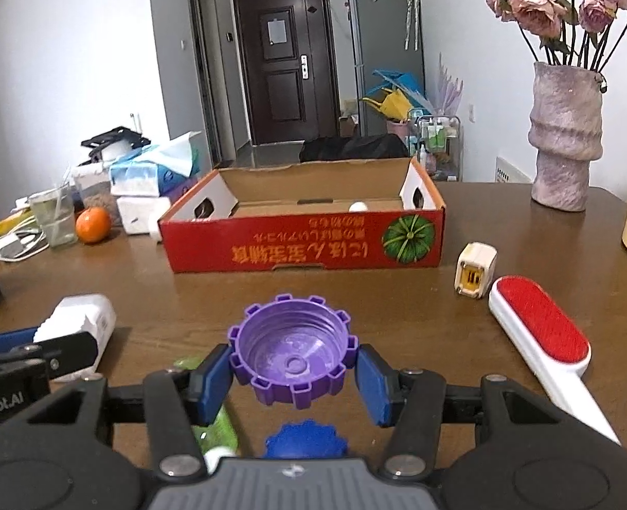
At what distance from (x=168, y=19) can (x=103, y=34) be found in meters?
0.55

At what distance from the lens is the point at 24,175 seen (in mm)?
2868

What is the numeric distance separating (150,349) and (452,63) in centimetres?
228.0

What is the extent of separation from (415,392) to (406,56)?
10.459 feet

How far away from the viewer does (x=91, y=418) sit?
0.06 m

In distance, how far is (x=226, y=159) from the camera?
4.07m

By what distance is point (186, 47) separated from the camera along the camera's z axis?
2.95 m

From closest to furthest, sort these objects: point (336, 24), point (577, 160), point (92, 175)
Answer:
1. point (577, 160)
2. point (92, 175)
3. point (336, 24)

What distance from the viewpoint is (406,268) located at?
0.43 meters

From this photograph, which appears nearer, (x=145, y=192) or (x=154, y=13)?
(x=145, y=192)

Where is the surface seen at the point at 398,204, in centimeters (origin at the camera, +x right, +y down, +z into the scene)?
(13.7, -8.2, 60.4)

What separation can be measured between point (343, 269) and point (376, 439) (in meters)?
0.23

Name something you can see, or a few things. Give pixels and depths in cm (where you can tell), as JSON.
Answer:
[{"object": "green clear plastic bottle", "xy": [215, 429]}, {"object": "purple notched plastic lid", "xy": [292, 358], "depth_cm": 14.9}, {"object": "small cream-and-yellow box", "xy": [475, 271], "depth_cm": 35.8}, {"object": "blue notched plastic lid", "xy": [306, 440], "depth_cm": 22.0}]

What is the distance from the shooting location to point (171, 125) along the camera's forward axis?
8.991 ft

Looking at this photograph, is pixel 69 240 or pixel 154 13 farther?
pixel 154 13

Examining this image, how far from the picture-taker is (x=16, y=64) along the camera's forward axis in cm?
234.9

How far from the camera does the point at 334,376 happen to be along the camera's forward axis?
0.432 ft

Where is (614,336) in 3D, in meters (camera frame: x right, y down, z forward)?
(0.296, 0.077, 0.282)
